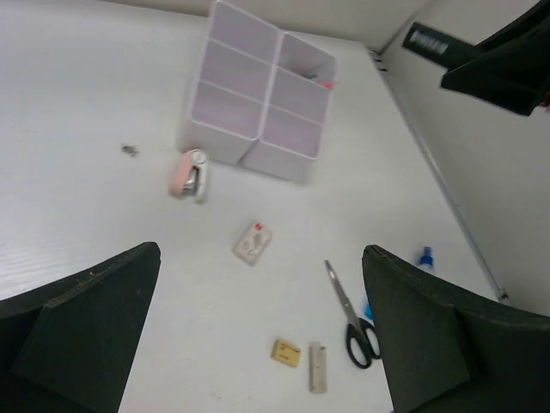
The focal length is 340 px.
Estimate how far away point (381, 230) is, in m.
0.589
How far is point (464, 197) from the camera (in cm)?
79.6
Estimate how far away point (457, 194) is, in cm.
79.0
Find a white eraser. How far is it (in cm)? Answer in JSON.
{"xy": [251, 245], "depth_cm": 44.0}
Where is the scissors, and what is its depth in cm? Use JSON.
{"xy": [359, 331], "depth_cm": 47.6}
